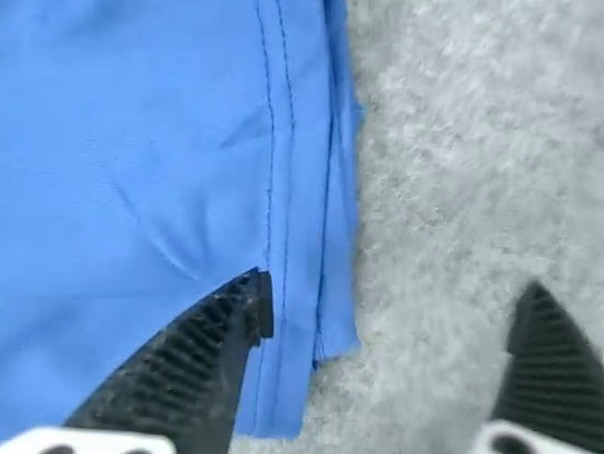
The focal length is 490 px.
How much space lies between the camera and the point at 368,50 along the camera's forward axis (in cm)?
15.4

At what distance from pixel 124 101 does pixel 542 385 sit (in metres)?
0.133

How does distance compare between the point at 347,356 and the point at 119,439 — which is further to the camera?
the point at 347,356

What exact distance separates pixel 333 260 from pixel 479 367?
0.072 metres

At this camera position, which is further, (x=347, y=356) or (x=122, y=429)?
(x=347, y=356)

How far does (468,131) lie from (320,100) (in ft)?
0.174

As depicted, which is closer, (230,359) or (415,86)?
(230,359)

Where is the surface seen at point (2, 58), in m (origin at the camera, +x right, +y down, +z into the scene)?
(-0.089, -0.050, 0.147)

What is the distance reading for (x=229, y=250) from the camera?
156mm

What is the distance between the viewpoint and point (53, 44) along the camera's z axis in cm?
14.6

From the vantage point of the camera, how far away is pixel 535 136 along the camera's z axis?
161 millimetres

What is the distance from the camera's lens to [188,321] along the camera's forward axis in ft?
0.357

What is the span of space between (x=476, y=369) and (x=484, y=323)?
0.70 inches

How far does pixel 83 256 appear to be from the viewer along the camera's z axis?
157 millimetres

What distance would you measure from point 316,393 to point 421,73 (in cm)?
11.7

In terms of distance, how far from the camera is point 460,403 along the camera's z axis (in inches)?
7.22

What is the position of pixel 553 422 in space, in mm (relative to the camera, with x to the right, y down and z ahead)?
(40, 31, 80)

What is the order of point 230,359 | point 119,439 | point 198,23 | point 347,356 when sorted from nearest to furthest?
point 119,439, point 230,359, point 198,23, point 347,356

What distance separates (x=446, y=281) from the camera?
0.565ft

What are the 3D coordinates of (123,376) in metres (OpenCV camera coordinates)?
(-0.033, 0.027, 0.092)

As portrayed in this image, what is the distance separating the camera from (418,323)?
0.176m

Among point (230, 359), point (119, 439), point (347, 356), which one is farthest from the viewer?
point (347, 356)

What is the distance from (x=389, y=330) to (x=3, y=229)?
131 mm
